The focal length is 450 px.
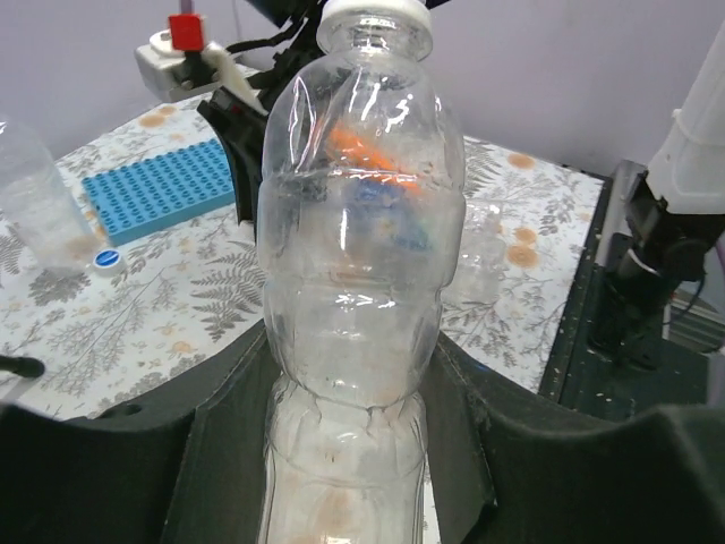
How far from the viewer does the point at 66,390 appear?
40.1 cm

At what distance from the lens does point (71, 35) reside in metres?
0.612

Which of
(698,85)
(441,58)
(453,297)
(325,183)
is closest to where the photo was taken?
(325,183)

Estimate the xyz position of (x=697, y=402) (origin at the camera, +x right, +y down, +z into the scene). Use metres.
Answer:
(0.334, 0.123, 0.426)

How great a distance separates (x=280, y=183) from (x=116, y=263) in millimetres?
458

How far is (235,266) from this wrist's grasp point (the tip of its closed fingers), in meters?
0.389

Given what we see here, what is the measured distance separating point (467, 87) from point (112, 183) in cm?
56.3

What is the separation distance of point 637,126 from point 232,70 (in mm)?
632

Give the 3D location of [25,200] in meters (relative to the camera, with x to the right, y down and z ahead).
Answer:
(-0.302, -0.070, 0.403)

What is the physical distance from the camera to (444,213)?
0.108 meters

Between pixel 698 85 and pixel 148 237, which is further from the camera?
pixel 148 237

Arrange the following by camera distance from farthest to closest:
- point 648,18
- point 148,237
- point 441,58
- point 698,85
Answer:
point 441,58
point 648,18
point 148,237
point 698,85

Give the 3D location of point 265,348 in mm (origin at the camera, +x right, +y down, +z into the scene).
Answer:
(-23, 19, 118)

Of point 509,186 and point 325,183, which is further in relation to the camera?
point 509,186

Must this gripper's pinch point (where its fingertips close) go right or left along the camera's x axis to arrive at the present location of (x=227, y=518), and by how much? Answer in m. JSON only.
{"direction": "left", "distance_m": 0.023}

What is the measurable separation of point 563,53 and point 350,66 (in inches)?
26.62

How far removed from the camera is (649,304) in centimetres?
48.0

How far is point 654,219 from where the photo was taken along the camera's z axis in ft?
1.354

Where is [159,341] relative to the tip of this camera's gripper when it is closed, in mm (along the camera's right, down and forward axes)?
(-192, 47, 292)

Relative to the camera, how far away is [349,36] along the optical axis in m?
0.112

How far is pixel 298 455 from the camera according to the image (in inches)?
4.04

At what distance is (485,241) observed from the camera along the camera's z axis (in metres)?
0.532

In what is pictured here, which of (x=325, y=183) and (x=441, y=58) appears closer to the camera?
(x=325, y=183)

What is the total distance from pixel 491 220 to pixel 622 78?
0.293 m

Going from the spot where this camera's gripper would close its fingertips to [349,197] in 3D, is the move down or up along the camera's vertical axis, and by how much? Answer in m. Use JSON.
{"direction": "up", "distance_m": 0.035}

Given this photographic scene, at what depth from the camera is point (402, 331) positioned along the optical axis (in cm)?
10.4

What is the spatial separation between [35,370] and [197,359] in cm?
14.3
